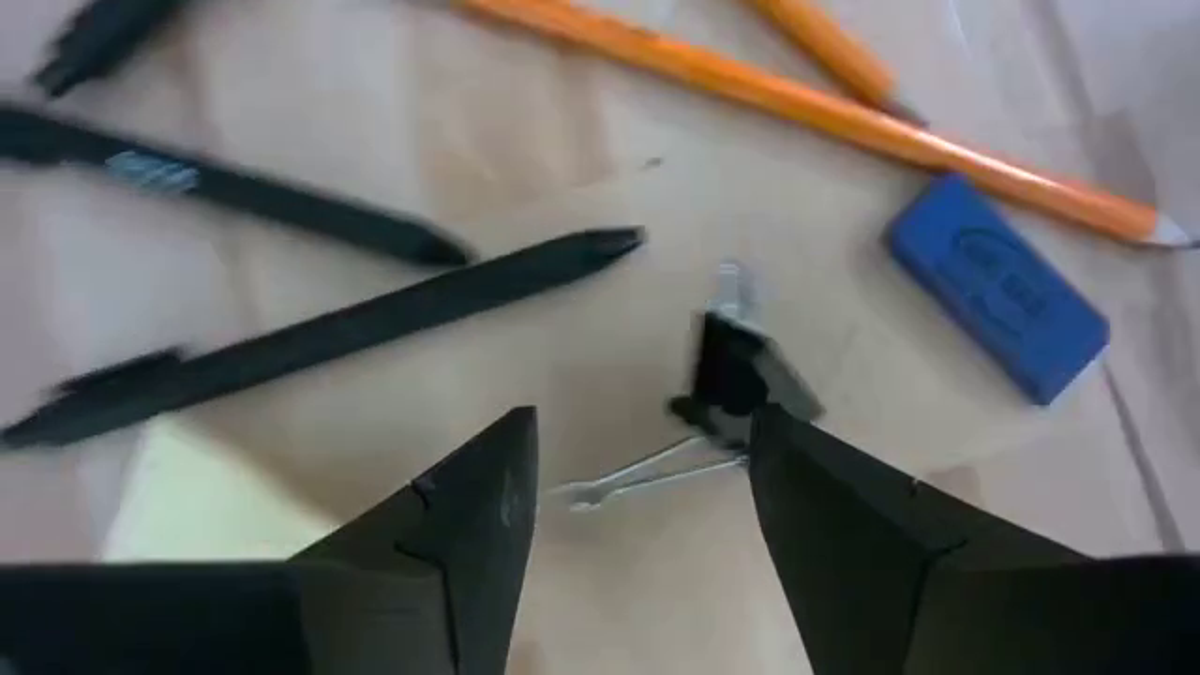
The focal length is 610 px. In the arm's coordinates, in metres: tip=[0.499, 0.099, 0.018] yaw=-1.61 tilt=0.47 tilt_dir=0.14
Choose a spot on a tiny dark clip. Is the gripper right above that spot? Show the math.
Tiny dark clip: at (734, 381)
Spot straight below the gripper: (655, 431)
Gap right in the image ≈ 0.017 m
Gap up in the image ≈ 0.011 m
Image right, in the arm's axes = (cos(yaw), sin(yaw)) = (cos(-1.61), sin(-1.61)) = (-0.039, -0.999)
Image up, in the arm's axes = (-sin(yaw), cos(yaw)) = (0.999, -0.039)
Move = gap right * image right + gap up * image up = 0.017 * (-0.039, -0.999) + 0.011 * (0.999, -0.039) = (0.010, -0.017) m
Goal = tip + move = (0.499, 0.099) + (0.010, -0.017) = (0.509, 0.082) m
Distance to move = sqrt(0.010^2 + (-0.017)^2) = 0.01972 m
Lined up (within 0.02 m)? 0.01972 < 0.02, so yes
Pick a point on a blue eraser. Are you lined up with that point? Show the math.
Blue eraser: at (994, 284)
Spot straight below the gripper: (655, 431)
Gap right in the image ≈ 0.073 m
Gap up in the image ≈ 0.032 m
Image right, in the arm's axes = (cos(yaw), sin(yaw)) = (cos(-1.61), sin(-1.61)) = (-0.039, -0.999)
Image up, in the arm's axes = (-sin(yaw), cos(yaw)) = (0.999, -0.039)
Move = gap right * image right + gap up * image up = 0.073 * (-0.039, -0.999) + 0.032 * (0.999, -0.039) = (0.029, -0.074) m
Goal = tip + move = (0.499, 0.099) + (0.029, -0.074) = (0.528, 0.025) m
Distance to move = sqrt(0.029^2 + (-0.074)^2) = 0.079 m
Lined up (within 0.02 m)? 0.079 >= 0.02, so no
